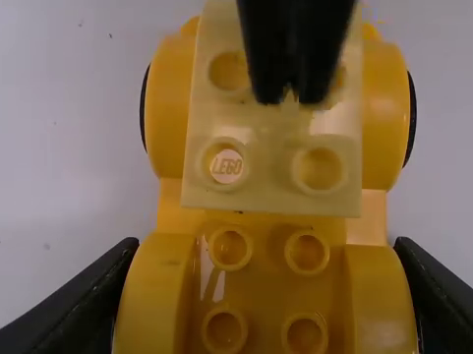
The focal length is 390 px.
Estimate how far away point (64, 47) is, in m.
0.12
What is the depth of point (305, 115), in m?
0.07
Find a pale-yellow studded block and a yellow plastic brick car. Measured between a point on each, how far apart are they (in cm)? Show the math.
Pale-yellow studded block: pixel (271, 168), depth ~ 6.8 cm
Yellow plastic brick car: pixel (170, 113), depth ~ 7.9 cm
Gap across the image ~ 2.3 cm
Depth gap = 7.9 - 6.8 = 1.1 cm
Straight-line distance = sqrt(gap across the image**2 + depth gap**2) = sqrt(2.3**2 + 1.1**2) = 2.5 cm
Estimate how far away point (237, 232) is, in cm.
7.9
